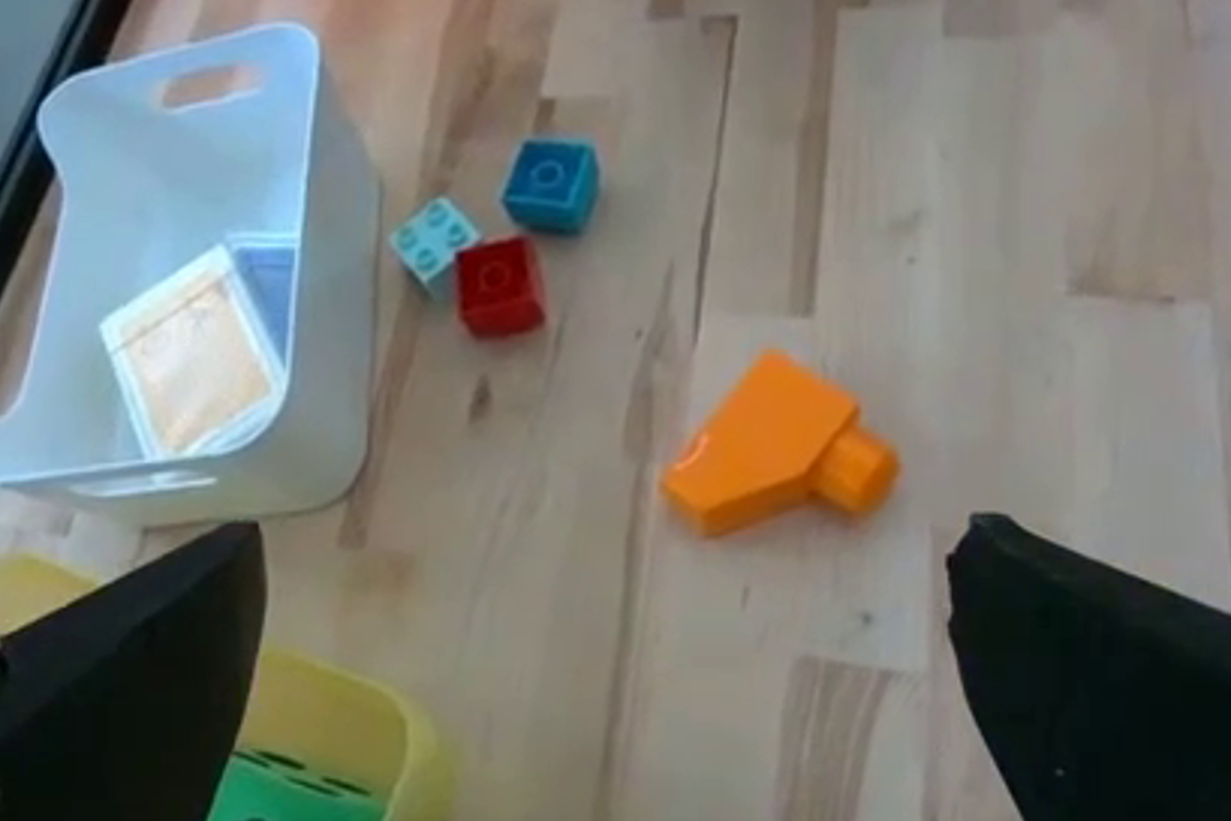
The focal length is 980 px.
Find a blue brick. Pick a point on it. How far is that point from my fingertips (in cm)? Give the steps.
Where the fingertips would meet: pixel (598, 558), depth ≈ 11.0 cm
Blue brick: pixel (549, 196), depth ≈ 41.0 cm
Forward = object depth - fingertip depth = 41.0 - 11.0 = 30.0 cm
Right of the fingertips ≈ 0.7 cm
Down from the fingertips ≈ -9.9 cm
Straight-line distance = √(forward² + right² + down²) = √(30.0² + 0.7² + (-9.9)²) = 31.6 cm
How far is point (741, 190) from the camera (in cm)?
40.7
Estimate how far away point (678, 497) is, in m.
0.330
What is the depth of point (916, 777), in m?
0.301
